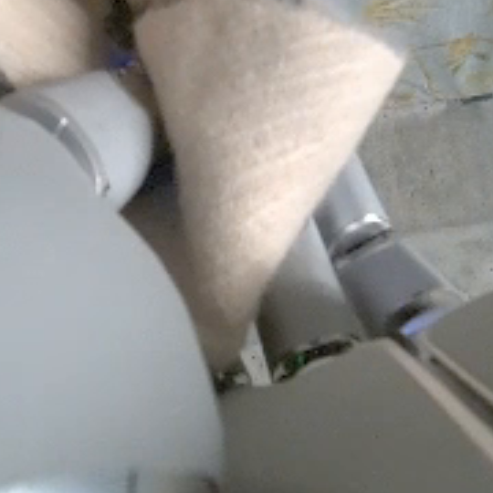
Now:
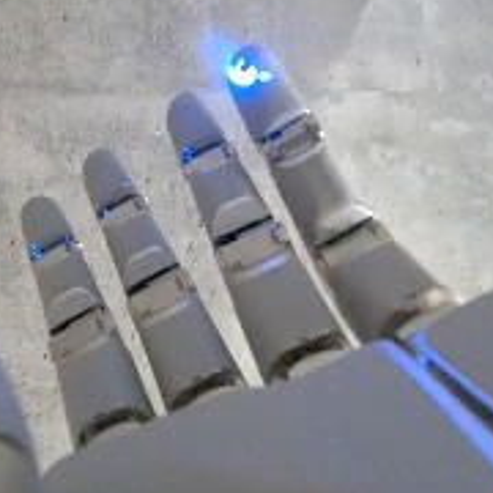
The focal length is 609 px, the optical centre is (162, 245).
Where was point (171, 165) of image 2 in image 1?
hidden
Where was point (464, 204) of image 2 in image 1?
out of view
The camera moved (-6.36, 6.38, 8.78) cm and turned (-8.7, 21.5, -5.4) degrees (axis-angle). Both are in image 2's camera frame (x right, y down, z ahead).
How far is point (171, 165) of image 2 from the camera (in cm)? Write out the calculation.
Same point in image 1: hidden, so can't triangulate
Depth by eye ≈ 83.9 cm
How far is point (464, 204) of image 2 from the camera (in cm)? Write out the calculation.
Same point in image 1: out of view, so can't triangulate
Depth by eye ≈ 95.4 cm
